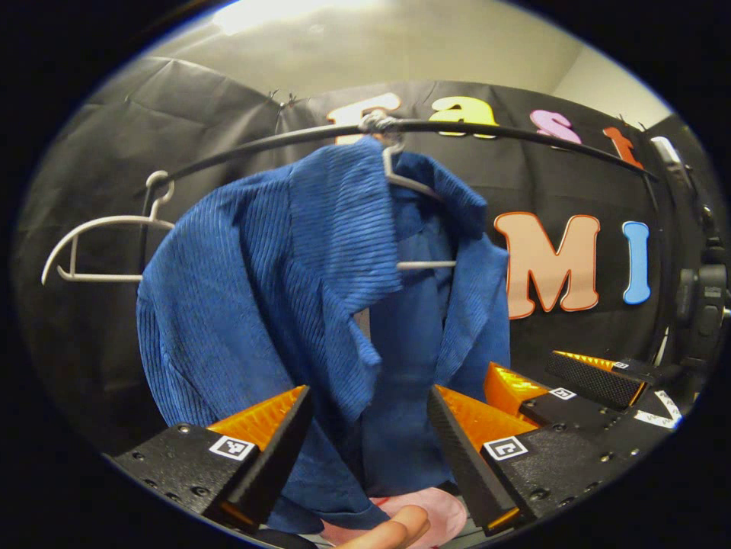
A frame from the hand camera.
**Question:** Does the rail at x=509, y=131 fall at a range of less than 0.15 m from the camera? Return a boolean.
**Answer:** false

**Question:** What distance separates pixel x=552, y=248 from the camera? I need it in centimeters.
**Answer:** 46.6 cm

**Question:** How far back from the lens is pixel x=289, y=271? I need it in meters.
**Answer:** 0.149 m

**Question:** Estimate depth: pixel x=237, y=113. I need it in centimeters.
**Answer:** 55.4 cm

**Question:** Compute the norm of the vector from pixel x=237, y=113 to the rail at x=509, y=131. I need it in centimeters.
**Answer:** 81.7 cm

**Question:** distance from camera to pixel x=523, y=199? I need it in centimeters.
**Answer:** 50.0 cm

